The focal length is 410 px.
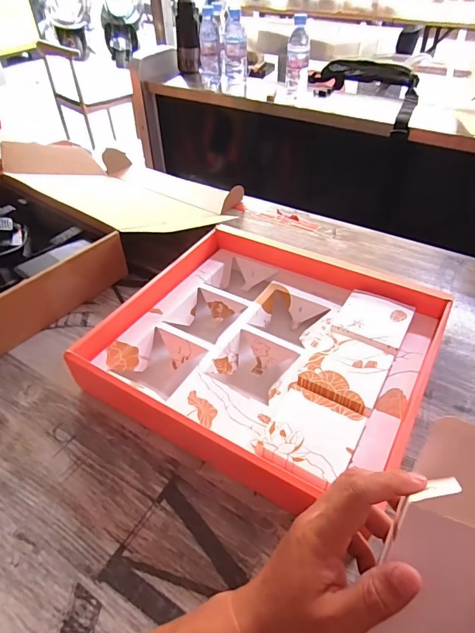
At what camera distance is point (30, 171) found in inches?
33.90

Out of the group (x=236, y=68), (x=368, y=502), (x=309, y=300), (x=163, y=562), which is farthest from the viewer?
(x=236, y=68)

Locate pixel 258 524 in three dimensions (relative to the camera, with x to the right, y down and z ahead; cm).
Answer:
(2.1, 20.5, 40.0)

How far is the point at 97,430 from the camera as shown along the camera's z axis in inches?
18.84

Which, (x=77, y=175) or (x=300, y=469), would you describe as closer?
(x=300, y=469)

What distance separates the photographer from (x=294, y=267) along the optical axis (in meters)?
0.63

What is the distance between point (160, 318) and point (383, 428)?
314 mm

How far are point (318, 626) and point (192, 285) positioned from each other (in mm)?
448

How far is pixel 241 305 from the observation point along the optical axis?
58.2 centimetres

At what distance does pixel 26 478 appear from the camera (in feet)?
1.44

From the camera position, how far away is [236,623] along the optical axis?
26.5 centimetres

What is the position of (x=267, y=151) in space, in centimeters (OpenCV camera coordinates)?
(14.9, -81.3, 199.5)

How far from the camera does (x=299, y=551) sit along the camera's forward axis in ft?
0.89

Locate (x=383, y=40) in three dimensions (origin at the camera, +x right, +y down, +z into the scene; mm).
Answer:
(549, -1037, 1524)

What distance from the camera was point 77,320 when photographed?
24.50 inches

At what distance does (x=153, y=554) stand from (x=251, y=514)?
9.9 cm

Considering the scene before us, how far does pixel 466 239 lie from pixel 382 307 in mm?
1460

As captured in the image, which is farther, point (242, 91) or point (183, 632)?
point (242, 91)

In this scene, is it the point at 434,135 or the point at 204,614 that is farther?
the point at 434,135

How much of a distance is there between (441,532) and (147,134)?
1423 mm

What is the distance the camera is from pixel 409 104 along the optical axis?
1037mm

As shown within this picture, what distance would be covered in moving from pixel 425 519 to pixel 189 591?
0.741 feet

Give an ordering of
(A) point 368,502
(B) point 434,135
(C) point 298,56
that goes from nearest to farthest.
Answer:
(A) point 368,502
(B) point 434,135
(C) point 298,56
